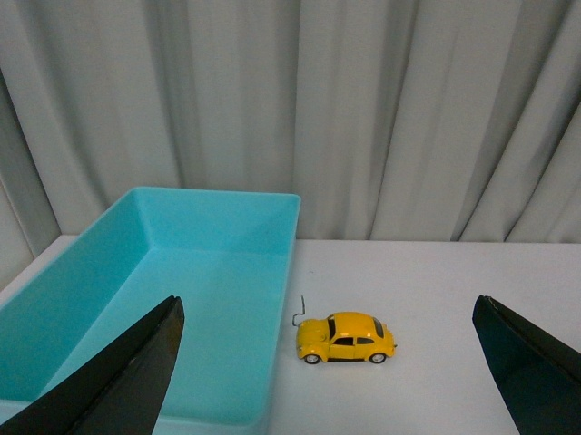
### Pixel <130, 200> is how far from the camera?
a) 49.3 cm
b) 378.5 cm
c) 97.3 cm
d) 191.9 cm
a)

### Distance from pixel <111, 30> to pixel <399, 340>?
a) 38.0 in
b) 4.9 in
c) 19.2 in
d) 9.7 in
c)

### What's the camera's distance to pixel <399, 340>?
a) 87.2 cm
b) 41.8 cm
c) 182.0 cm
b)

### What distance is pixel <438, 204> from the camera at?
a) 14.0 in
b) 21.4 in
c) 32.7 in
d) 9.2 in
b)

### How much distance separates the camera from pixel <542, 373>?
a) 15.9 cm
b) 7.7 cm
b)

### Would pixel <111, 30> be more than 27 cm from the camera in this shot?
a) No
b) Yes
b)

